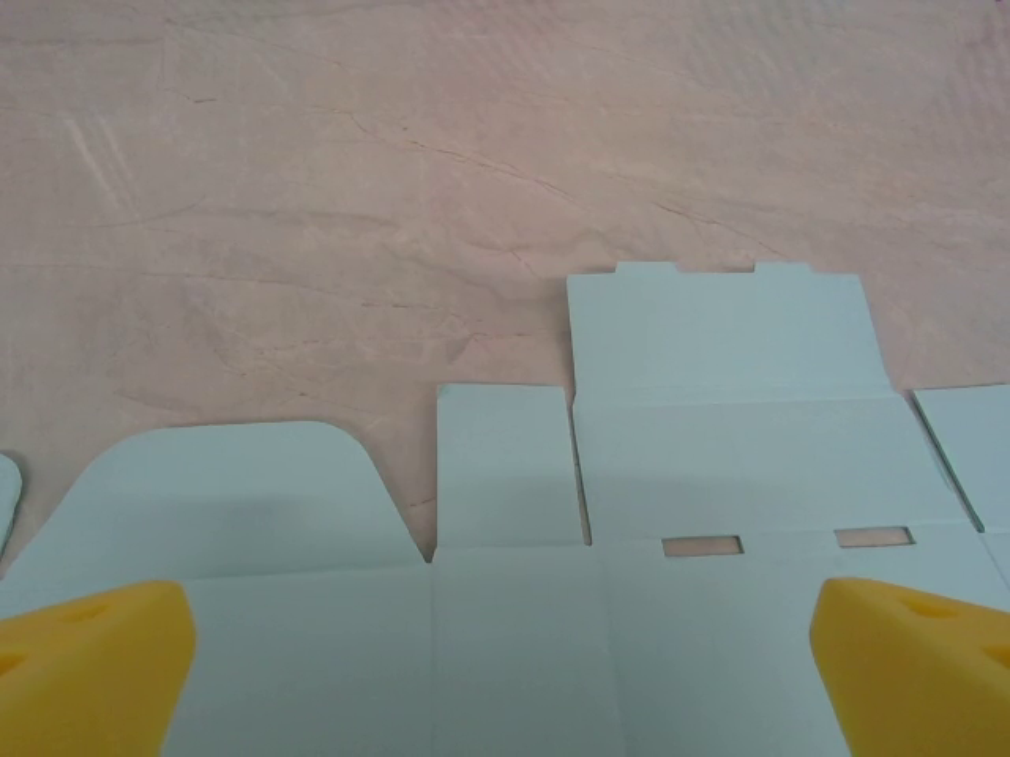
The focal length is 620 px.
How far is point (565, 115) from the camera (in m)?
0.270
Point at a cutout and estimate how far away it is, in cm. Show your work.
Position in the image: (688, 544)
Opposite edges: (663, 546), (740, 546)
Size in pixels = 740 - 663 = 77 px
Real size ~ 2.0 cm
Distance from the camera = focal length * real size / size in pixels = 620 * 2.0 / 77 = 16.1 cm
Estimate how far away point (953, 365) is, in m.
0.193
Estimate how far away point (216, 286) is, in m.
0.202
